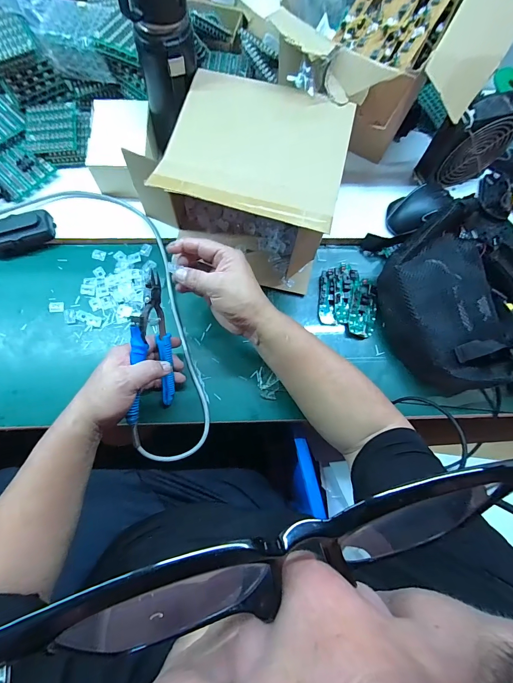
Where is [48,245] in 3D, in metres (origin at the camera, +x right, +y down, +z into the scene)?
(-0.340, -0.152, 0.538)

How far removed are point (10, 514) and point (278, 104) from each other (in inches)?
23.89

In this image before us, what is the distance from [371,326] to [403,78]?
0.318 meters

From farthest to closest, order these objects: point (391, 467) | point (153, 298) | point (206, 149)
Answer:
point (206, 149) > point (153, 298) > point (391, 467)

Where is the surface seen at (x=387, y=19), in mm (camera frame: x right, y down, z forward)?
(182, -448, 525)

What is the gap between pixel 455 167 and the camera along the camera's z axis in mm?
579

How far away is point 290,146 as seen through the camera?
0.475 m

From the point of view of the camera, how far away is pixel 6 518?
1.019ft

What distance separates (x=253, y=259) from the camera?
53.6 cm

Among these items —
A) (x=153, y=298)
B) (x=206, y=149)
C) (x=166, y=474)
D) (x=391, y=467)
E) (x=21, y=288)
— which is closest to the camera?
(x=391, y=467)

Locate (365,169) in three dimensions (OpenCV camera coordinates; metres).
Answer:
(0.195, -0.303, 0.637)

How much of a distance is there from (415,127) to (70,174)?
626mm

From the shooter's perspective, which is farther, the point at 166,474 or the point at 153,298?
the point at 166,474

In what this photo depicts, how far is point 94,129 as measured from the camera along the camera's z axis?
526 millimetres

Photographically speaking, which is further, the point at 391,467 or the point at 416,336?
the point at 416,336

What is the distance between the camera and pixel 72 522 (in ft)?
1.168

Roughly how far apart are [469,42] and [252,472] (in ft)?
2.306

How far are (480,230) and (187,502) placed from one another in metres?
0.683

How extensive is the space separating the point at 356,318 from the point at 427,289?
101 millimetres

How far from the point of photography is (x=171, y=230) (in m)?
0.556

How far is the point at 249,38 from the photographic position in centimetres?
61.8

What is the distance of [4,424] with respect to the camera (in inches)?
17.76

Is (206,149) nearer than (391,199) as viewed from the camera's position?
Yes
